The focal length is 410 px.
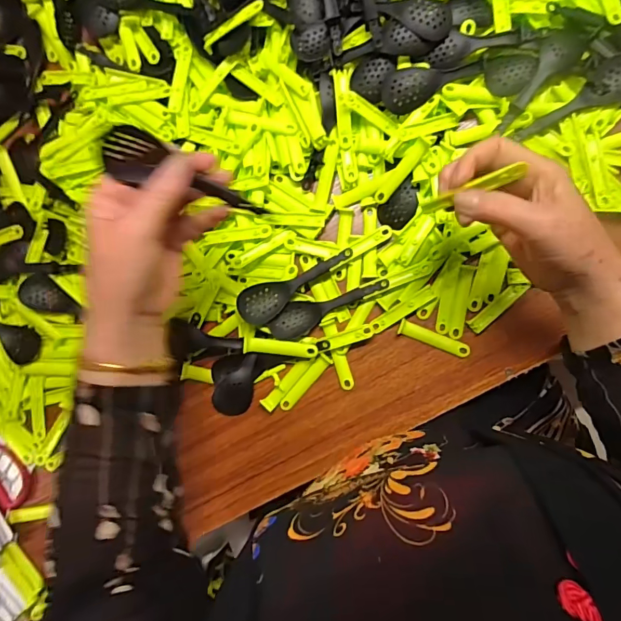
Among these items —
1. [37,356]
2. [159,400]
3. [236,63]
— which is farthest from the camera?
[37,356]

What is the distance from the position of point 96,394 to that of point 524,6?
0.517 m

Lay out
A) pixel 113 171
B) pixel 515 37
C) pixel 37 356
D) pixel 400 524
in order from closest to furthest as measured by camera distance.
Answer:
pixel 400 524
pixel 113 171
pixel 515 37
pixel 37 356

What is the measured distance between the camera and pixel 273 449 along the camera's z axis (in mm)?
455

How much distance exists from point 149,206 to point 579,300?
32.1 cm

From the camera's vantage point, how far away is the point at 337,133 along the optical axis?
0.430 metres

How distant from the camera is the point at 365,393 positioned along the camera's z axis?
1.434 ft

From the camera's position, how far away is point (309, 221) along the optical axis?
441 millimetres

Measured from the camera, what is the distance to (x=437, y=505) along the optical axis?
259mm

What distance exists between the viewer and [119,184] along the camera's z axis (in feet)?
0.987

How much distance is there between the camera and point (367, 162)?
435mm

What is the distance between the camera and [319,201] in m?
0.442

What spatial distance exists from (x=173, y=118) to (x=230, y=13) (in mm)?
122

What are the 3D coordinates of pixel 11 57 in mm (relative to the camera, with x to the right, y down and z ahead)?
(-359, -305, 510)

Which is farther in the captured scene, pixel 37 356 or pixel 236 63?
pixel 37 356

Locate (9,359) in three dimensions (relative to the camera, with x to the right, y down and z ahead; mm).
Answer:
(-351, 58, 498)

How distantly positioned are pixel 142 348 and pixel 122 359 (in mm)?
16

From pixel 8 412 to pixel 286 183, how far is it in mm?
422

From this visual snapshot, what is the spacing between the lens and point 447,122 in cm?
41.5

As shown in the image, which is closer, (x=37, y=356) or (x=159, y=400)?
(x=159, y=400)

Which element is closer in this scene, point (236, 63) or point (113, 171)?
point (113, 171)

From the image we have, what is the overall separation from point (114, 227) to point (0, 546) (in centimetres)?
44.4

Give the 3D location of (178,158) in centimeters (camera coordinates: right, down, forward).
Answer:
(-9.4, -10.9, 29.8)
